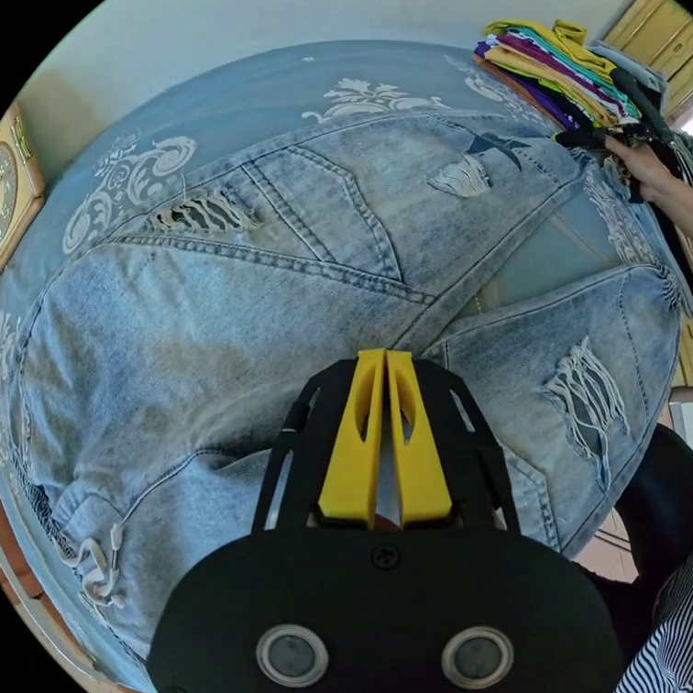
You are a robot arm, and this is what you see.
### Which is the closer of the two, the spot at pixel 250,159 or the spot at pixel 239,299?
the spot at pixel 239,299

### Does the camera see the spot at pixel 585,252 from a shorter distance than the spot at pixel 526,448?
no

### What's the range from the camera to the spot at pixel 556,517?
7.5 inches

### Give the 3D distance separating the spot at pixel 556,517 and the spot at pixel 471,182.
18.0 inches

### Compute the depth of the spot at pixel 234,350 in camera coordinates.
9.1 inches

